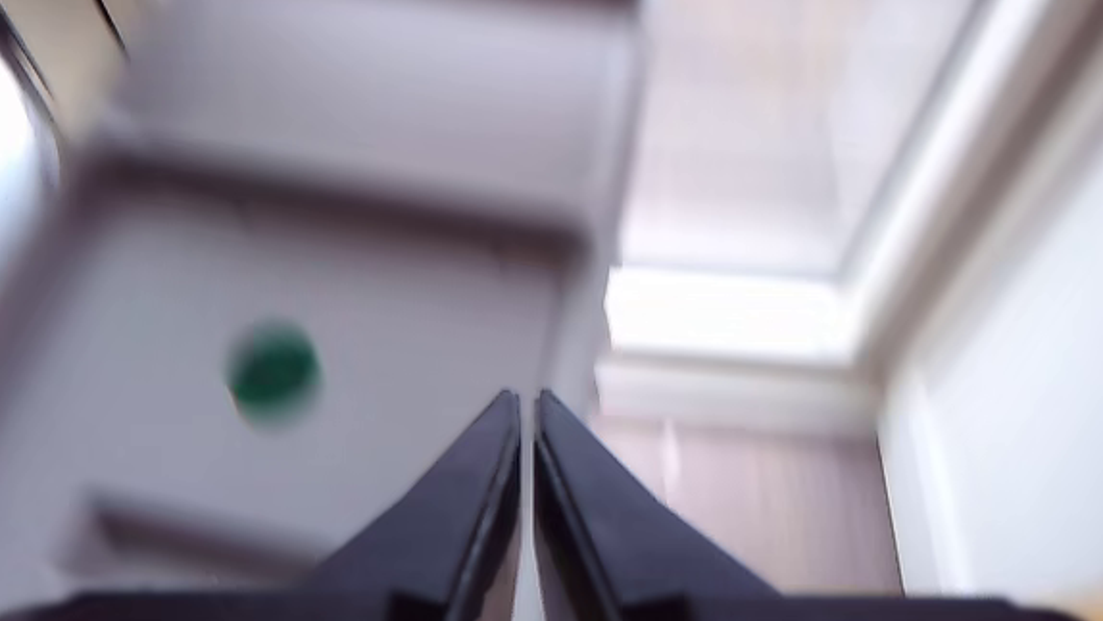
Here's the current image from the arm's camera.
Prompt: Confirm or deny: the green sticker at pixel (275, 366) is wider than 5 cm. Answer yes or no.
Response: no

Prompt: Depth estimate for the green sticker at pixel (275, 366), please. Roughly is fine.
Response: approx. 0.34 m

